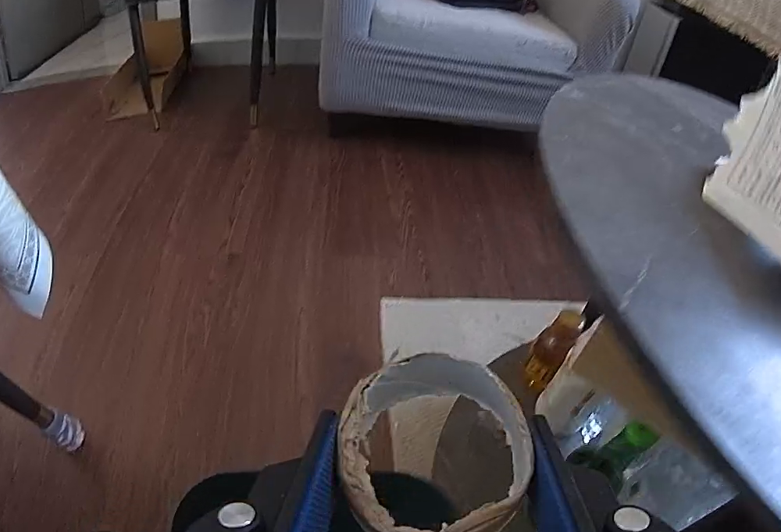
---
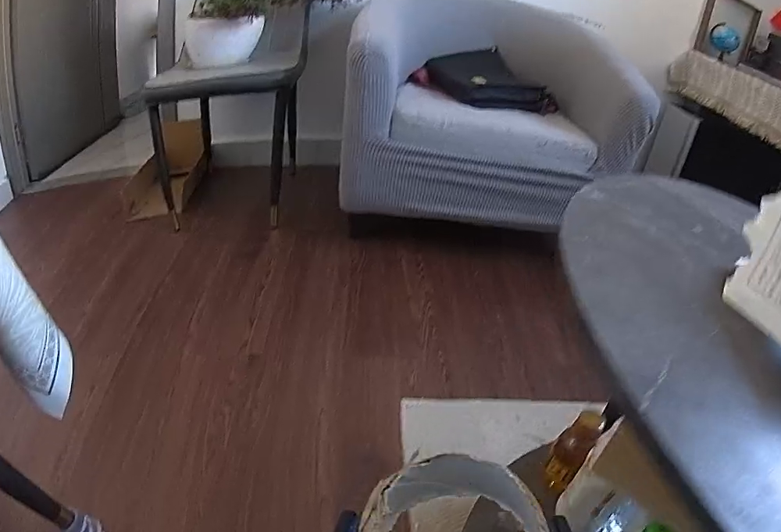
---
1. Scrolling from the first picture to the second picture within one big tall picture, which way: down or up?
Up.
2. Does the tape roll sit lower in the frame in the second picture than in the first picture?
Yes.
